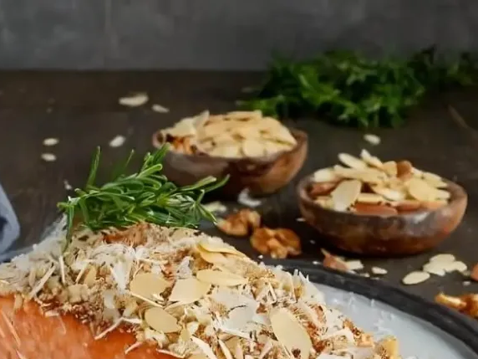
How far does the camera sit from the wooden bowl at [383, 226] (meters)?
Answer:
0.628 m
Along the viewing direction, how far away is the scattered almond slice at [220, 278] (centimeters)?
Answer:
49.3 cm
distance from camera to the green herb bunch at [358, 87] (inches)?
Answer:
34.7 in
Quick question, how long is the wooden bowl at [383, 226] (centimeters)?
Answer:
6.5 cm
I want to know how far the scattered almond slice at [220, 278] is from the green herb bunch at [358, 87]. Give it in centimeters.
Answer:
41.8 cm
